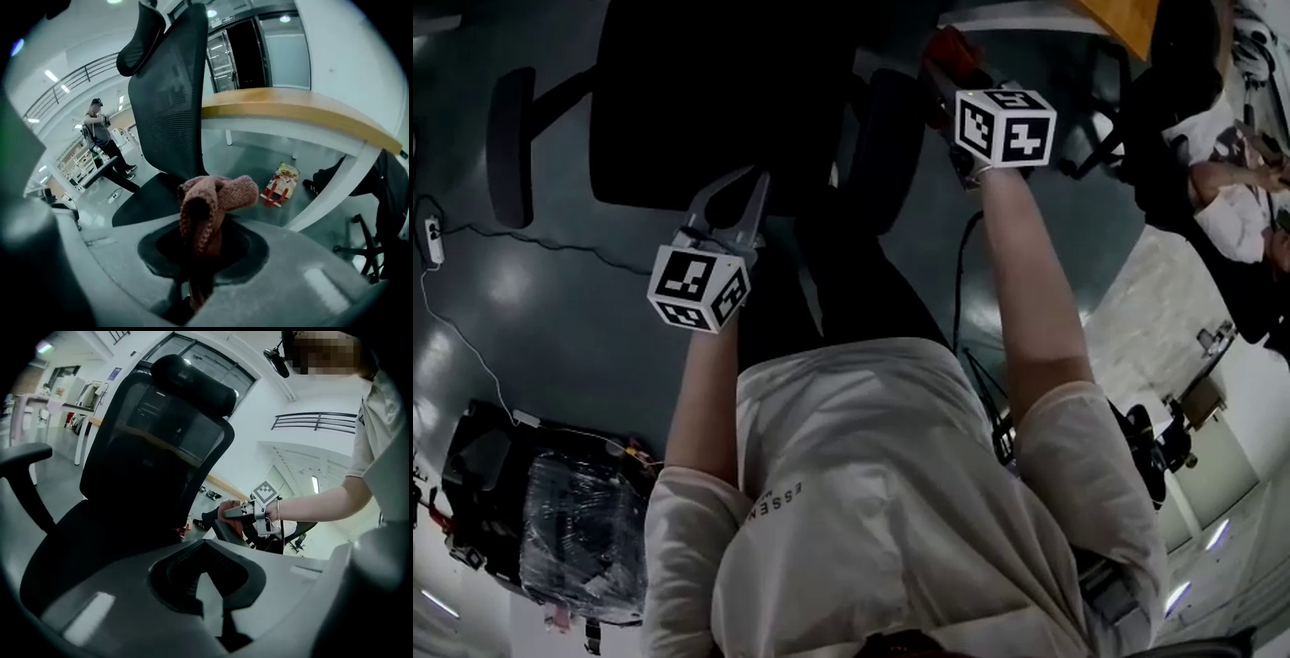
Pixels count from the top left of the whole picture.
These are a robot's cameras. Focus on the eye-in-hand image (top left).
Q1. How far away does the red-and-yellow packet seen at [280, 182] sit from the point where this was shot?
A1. 0.628 m

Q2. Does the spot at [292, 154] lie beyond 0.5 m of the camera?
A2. Yes

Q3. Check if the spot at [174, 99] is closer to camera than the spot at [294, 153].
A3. Yes

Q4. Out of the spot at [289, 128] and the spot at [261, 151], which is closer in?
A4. The spot at [289, 128]

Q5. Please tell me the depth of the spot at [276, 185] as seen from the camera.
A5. 0.635 m

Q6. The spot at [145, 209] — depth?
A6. 0.401 m

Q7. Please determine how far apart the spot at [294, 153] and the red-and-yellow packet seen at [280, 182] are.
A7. 0.598 m

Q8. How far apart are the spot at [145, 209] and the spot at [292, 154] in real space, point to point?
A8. 1.488 m

